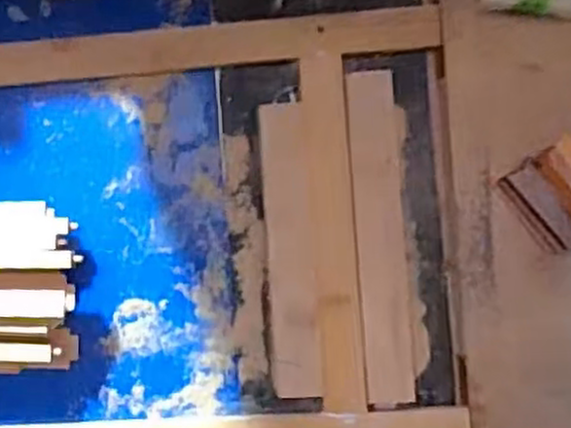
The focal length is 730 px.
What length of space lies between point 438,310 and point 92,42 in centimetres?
30.3

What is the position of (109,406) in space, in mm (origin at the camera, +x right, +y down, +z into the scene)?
(-124, 138, 504)

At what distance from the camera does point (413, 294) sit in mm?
539

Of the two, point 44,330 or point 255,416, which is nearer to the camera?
point 44,330

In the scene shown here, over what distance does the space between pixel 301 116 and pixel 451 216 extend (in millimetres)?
122

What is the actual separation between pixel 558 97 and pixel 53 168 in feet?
1.137

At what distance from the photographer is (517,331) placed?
54.7 centimetres

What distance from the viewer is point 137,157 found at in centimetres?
51.4

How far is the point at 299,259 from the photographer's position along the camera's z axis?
0.525 m

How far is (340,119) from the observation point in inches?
20.85

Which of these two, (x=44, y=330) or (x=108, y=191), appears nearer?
(x=44, y=330)

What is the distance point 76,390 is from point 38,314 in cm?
8.7

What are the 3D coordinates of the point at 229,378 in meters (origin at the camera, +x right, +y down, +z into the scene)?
(-0.041, 0.117, 0.520)

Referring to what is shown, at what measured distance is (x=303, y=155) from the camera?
1.732ft

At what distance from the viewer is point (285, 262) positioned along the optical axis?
0.524 metres

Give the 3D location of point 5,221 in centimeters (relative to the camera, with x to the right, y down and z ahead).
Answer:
(-19.2, 0.5, 47.6)

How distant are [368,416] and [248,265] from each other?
0.129 meters

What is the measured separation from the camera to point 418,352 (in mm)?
540

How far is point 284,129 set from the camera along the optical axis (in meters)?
0.527

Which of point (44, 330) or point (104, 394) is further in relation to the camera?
point (104, 394)

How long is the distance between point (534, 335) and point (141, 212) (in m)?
0.274
